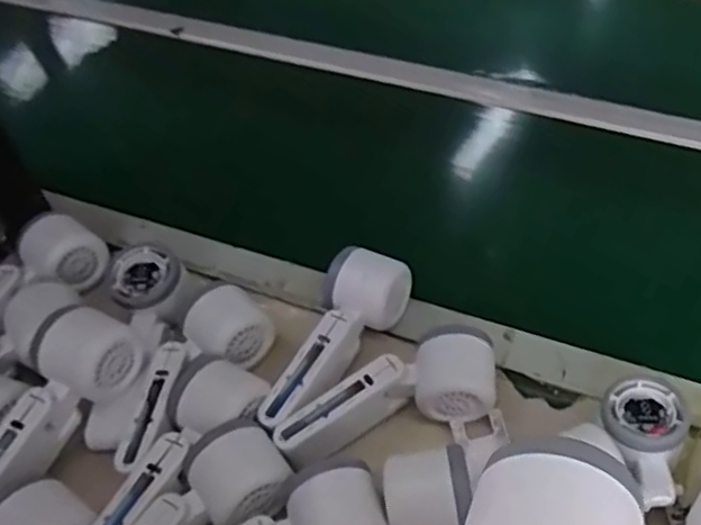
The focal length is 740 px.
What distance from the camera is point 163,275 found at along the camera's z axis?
0.607m

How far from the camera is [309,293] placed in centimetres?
65.7

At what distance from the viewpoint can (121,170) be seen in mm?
893

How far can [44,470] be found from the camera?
0.530 meters

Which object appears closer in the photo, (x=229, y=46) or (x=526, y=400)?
(x=526, y=400)

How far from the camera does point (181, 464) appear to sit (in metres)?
0.503

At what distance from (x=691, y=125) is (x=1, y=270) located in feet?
2.149

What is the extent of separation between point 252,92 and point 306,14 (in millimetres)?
265

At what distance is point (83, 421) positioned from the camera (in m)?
0.558

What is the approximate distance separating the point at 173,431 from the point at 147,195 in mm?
464

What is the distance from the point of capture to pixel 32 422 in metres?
0.517

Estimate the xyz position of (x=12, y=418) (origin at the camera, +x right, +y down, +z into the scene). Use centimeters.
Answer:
(-21.9, 10.4, 52.3)

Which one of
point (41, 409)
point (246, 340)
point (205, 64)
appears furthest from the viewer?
point (205, 64)

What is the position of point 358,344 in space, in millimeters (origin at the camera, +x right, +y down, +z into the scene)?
(9, 65, 583)

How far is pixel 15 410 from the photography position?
0.526 meters

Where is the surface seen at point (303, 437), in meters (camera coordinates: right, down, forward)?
(-0.030, 0.121, 0.513)

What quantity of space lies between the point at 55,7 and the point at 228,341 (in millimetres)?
768

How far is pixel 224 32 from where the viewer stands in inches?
38.27

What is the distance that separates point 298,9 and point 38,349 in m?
0.789

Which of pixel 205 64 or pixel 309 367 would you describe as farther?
pixel 205 64

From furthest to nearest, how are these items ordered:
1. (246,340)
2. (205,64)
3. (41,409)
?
(205,64), (246,340), (41,409)

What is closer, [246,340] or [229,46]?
[246,340]

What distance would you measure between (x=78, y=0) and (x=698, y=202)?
931 mm
